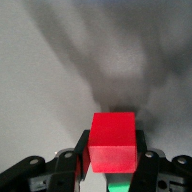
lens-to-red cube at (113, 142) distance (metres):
0.128
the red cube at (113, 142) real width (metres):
0.034
